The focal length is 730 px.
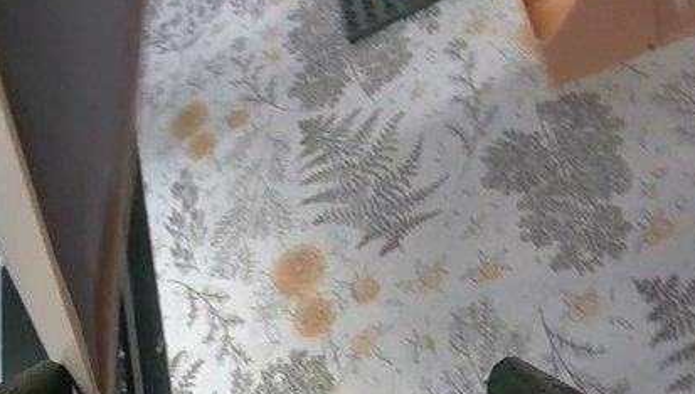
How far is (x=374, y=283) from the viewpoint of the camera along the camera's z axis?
47.4cm

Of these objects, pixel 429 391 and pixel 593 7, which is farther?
pixel 593 7

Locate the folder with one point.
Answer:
[17, 110]

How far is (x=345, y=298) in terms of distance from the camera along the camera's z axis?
0.477 metres

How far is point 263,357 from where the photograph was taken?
1.564ft

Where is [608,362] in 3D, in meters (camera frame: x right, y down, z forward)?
(0.137, 0.088, 0.388)

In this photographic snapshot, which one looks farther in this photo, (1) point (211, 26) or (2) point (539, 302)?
(1) point (211, 26)

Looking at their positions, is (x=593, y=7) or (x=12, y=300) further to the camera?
(x=12, y=300)

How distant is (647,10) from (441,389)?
257 mm

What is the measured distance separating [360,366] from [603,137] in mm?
205

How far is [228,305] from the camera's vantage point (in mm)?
515

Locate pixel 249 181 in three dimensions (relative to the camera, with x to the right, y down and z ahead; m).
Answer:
(-0.078, -0.012, 0.575)

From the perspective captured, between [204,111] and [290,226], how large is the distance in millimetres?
173

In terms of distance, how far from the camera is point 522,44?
53.8 centimetres

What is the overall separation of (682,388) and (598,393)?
39mm

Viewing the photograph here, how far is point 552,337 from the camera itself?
0.408m

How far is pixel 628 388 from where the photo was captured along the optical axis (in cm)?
37.7

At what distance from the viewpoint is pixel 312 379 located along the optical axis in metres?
0.453
